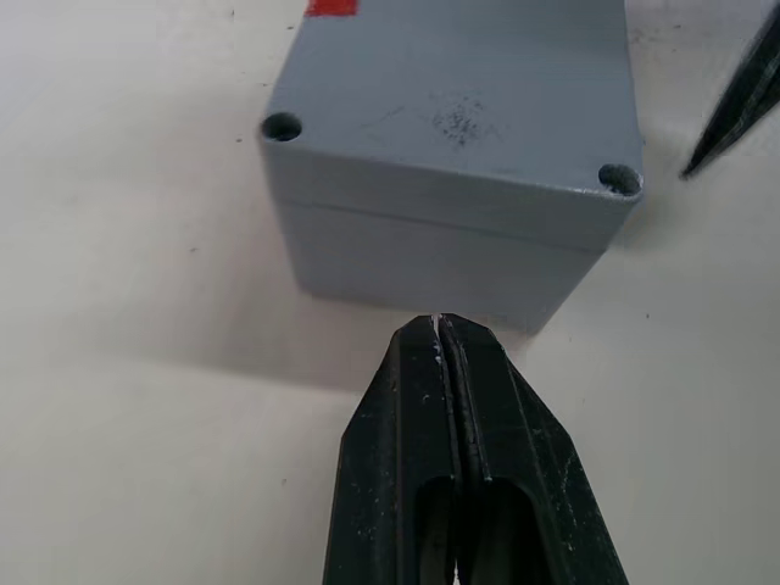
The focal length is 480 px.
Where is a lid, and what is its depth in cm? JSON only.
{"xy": [463, 104], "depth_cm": 9.0}
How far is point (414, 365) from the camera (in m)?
0.07
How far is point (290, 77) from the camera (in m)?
0.09
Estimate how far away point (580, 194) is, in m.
0.08
